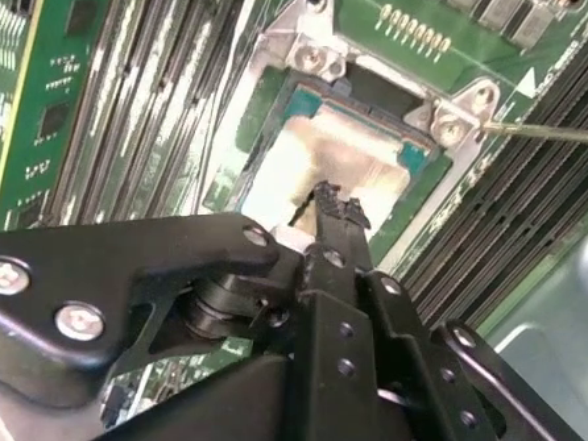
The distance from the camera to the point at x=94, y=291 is 2.9 in.
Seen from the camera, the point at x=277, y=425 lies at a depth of 2.8 in.
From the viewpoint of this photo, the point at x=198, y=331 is 4.2 in away.
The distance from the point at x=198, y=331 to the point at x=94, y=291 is 1.4 in.
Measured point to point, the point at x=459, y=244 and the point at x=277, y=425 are 5.1 in apart.
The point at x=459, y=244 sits 7.2 in from the camera.
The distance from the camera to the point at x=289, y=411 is 2.8 in.
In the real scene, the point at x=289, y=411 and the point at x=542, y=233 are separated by 5.5 in, point to point.
